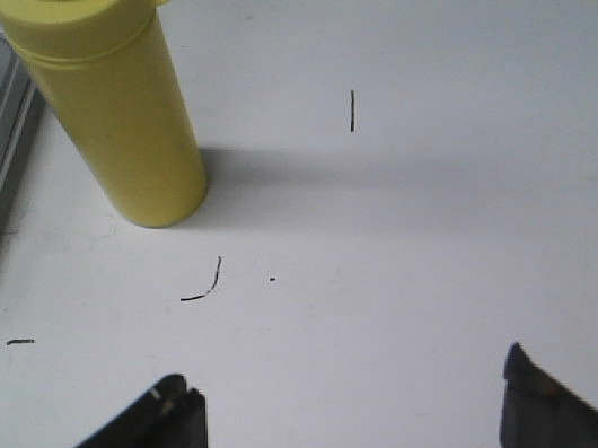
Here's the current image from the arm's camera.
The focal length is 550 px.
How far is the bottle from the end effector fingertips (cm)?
Looks like 19.5 centimeters.

